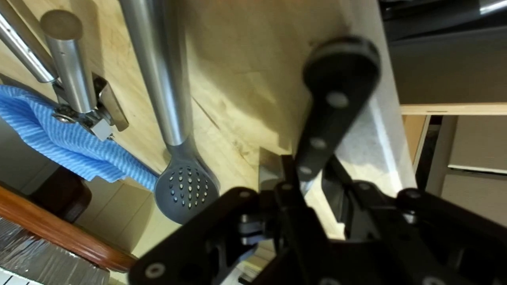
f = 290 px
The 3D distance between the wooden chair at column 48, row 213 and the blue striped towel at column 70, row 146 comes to 0.171 m.
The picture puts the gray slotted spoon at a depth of 0.308 m.
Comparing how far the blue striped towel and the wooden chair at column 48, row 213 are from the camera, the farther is the wooden chair.
